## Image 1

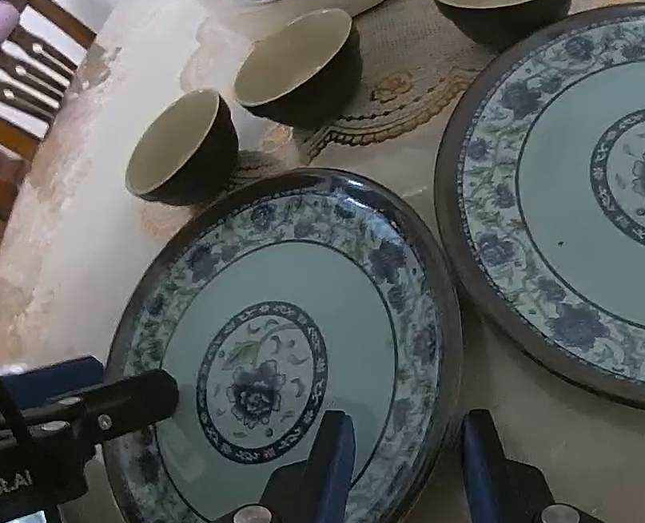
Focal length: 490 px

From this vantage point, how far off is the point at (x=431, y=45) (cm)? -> Around 21 cm.
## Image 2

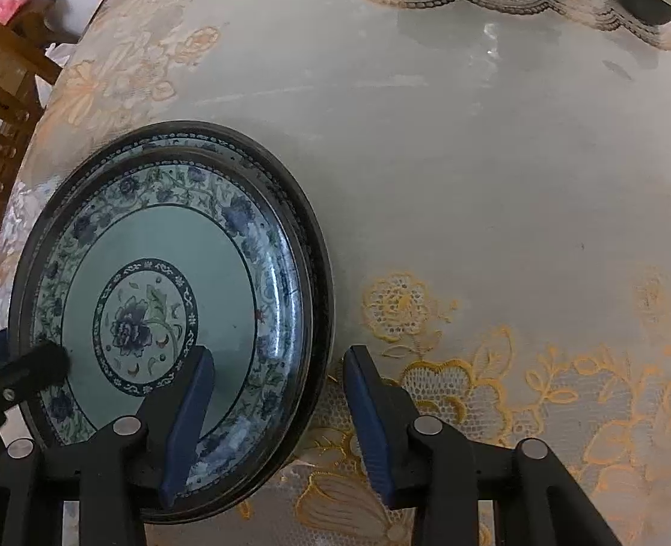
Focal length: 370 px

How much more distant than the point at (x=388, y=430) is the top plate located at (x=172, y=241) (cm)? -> Around 6 cm.
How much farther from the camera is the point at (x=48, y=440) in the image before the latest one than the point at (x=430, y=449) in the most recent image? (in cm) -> 4 cm.
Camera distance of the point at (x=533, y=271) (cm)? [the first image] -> Around 13 cm.
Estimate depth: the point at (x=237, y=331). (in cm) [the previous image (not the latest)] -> Around 18 cm.
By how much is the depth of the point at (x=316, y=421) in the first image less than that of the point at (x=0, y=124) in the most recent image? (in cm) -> 24 cm.
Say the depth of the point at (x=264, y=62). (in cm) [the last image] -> Around 17 cm.
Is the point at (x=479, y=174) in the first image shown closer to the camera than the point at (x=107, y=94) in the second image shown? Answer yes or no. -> Yes.
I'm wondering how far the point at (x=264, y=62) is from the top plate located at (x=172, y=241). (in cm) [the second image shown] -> Around 11 cm.
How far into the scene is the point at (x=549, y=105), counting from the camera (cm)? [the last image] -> Around 14 cm.
